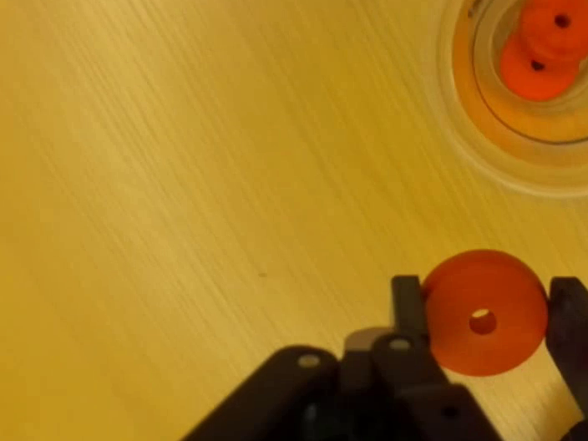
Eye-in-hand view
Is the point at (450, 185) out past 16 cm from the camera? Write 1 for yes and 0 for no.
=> 1
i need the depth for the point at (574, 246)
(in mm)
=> Roughly 310 mm from the viewpoint.
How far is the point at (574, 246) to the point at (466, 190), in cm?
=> Looks like 6.5 cm.
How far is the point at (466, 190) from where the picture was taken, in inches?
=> It's about 12.6 in away.
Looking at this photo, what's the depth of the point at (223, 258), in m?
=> The depth is 0.379 m.
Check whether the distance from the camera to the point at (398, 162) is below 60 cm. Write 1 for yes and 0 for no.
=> 1
